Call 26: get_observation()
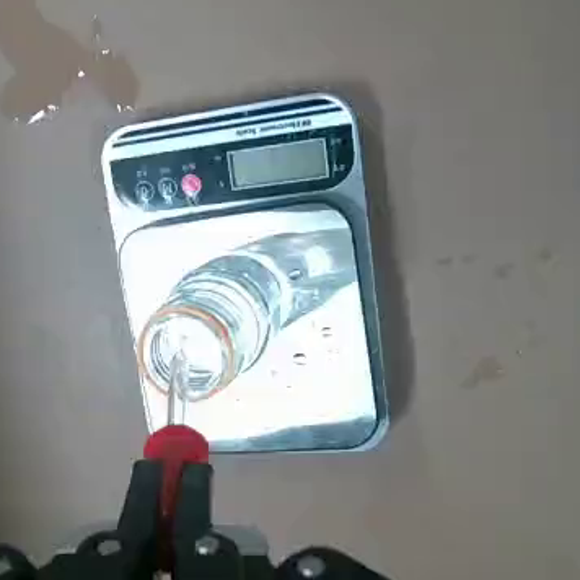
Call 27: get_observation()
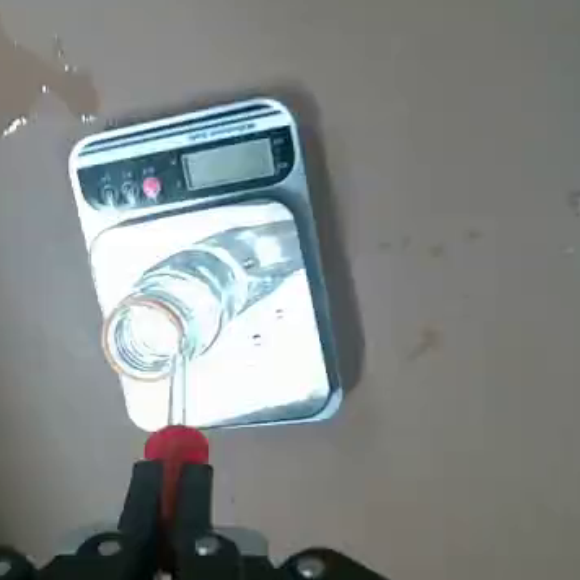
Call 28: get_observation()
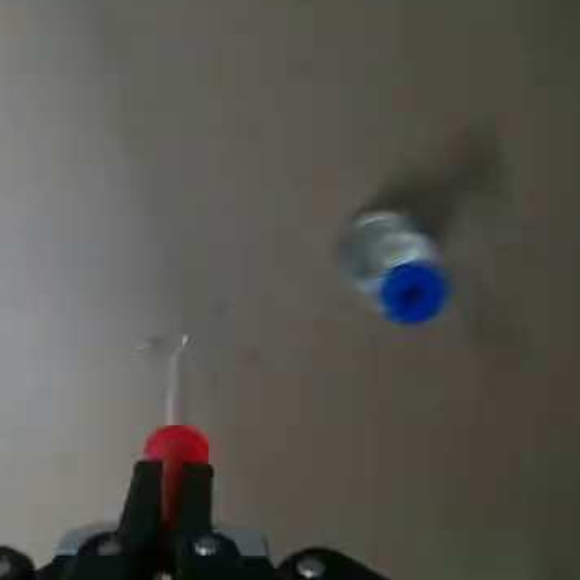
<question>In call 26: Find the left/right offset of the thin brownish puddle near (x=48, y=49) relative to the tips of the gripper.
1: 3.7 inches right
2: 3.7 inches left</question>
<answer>2</answer>
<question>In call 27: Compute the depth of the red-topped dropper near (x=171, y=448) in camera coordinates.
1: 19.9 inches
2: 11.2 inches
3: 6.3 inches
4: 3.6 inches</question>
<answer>3</answer>
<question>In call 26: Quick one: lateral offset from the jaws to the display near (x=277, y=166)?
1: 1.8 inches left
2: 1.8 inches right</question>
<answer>2</answer>
